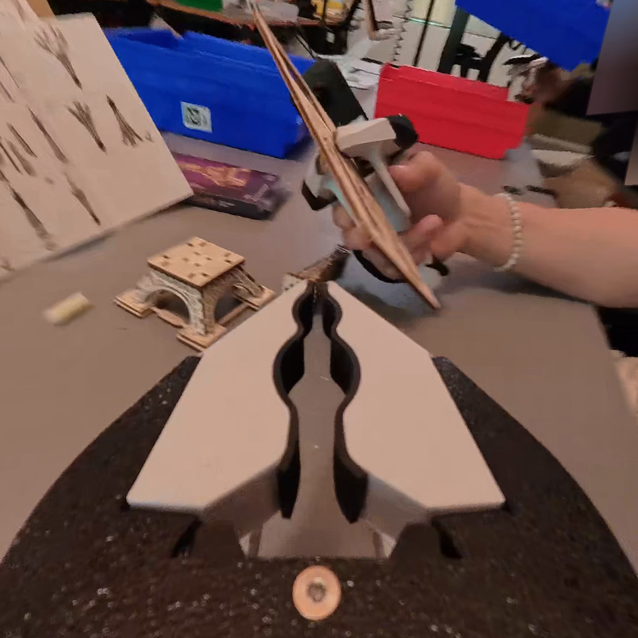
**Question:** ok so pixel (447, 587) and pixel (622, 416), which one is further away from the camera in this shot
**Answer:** pixel (622, 416)

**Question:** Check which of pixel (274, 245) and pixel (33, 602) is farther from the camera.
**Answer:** pixel (274, 245)

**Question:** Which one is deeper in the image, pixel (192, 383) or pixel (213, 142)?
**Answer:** pixel (213, 142)

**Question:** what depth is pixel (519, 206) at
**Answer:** 348mm

